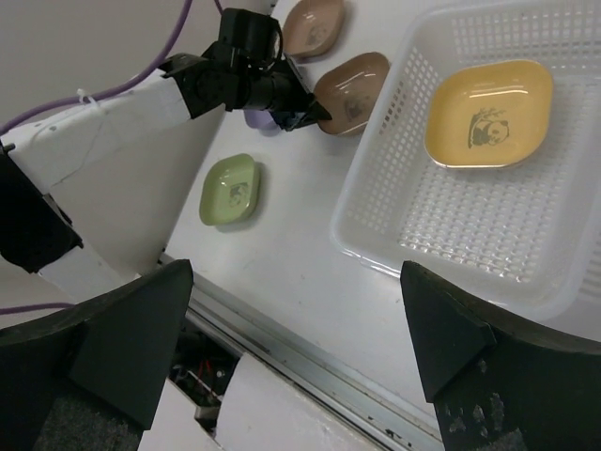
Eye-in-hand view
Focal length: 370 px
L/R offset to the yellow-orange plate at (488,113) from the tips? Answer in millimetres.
right 242

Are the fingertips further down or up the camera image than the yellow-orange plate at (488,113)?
down

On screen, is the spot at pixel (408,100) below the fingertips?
no

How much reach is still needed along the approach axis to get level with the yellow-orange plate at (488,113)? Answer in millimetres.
343

